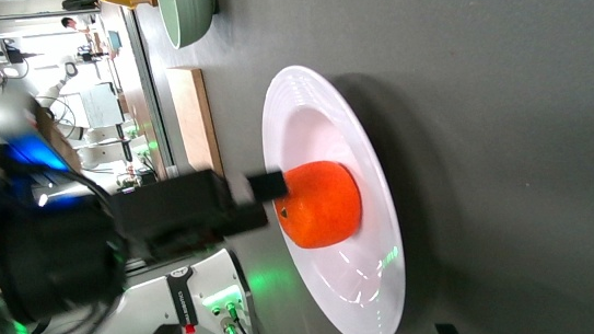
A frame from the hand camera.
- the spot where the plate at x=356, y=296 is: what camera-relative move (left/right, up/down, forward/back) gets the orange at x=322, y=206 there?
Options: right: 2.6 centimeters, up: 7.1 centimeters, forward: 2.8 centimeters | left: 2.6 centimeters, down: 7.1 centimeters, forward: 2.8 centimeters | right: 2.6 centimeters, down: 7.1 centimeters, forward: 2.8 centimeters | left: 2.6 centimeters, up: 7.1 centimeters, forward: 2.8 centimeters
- right: 2.6 centimeters, down: 7.1 centimeters, forward: 2.8 centimeters
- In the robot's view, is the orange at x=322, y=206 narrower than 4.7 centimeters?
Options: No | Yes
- No
